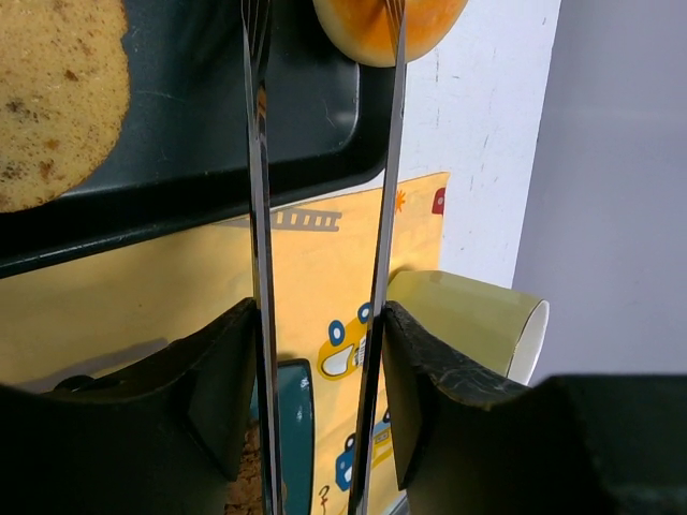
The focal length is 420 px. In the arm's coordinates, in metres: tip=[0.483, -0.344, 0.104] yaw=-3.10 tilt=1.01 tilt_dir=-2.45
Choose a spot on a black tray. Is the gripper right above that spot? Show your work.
Black tray: pixel (173, 176)
Spot straight below the gripper: (191, 262)
Error right in the picture ≈ -0.004 m
Error up in the picture ≈ 0.040 m
Picture right, in the arm's axes = (cos(yaw), sin(yaw)) = (cos(-3.10), sin(-3.10)) = (-0.999, -0.042)
Picture up, in the arm's axes = (-sin(yaw), cos(yaw)) = (0.042, -0.999)
Move = error right · picture right + error up · picture up = -0.004 · (-0.999, -0.042) + 0.040 · (0.042, -0.999) = (0.006, -0.040) m
New position = tip + move = (0.483, -0.344) + (0.006, -0.040) = (0.489, -0.384) m
Distance to move = √(0.006² + (-0.040)²) = 0.040 m
Lined up (within 0.02 m)? 0.040 ≥ 0.02, so no
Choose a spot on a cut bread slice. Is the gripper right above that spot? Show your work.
Cut bread slice: pixel (356, 26)
Spot straight below the gripper: (191, 262)
Error right in the picture ≈ 0.076 m
Error up in the picture ≈ 0.103 m
Picture right, in the arm's axes = (cos(yaw), sin(yaw)) = (cos(-3.10), sin(-3.10)) = (-0.999, -0.042)
Picture up, in the arm's axes = (-sin(yaw), cos(yaw)) = (0.042, -0.999)
Move = error right · picture right + error up · picture up = 0.076 · (-0.999, -0.042) + 0.103 · (0.042, -0.999) = (-0.072, -0.106) m
New position = tip + move = (0.483, -0.344) + (-0.072, -0.106) = (0.411, -0.450) m
Distance to move = √((-0.072)² + (-0.106)²) = 0.128 m
Lined up (within 0.02 m)? 0.128 ≥ 0.02, so no
